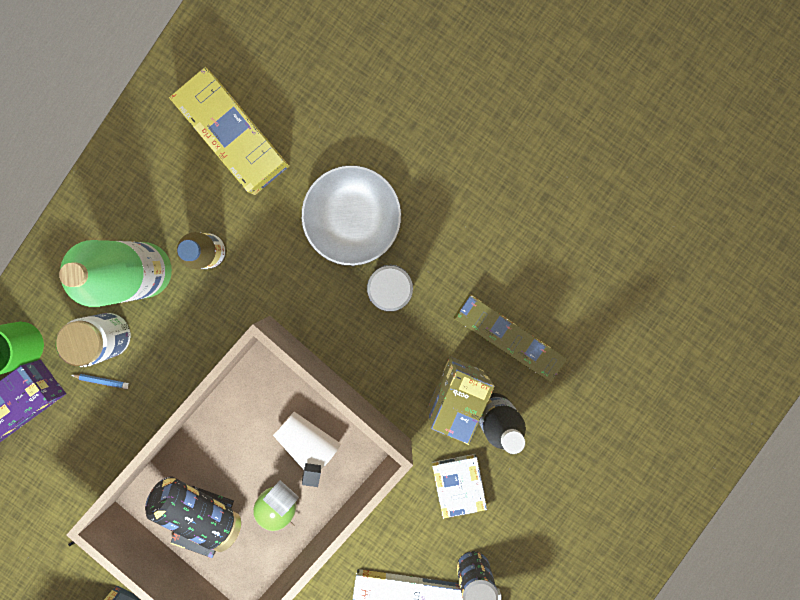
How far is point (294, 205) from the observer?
138.7 centimetres

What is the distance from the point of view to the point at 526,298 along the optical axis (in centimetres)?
139.7

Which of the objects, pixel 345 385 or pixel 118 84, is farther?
pixel 118 84

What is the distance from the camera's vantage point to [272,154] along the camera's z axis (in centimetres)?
131.5

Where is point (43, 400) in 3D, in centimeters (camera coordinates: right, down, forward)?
(-53.7, 15.1, 132.5)

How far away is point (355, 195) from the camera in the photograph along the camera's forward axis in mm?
1383

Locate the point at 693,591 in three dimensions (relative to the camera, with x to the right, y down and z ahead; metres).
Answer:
(0.732, 0.727, 2.191)

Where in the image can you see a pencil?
[102, 381]

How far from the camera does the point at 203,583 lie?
1.40 metres

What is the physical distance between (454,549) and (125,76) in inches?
54.79

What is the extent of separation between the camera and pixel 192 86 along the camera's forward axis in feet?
4.29

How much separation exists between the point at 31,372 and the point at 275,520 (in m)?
0.43

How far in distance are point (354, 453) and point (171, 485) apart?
0.29 metres

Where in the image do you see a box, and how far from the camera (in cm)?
(229,131), 131.3 cm

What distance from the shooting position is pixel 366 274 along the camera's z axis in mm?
1394

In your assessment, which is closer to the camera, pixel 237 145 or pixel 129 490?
pixel 237 145

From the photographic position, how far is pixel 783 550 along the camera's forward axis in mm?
2187

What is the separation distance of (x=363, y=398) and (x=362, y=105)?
0.46 m
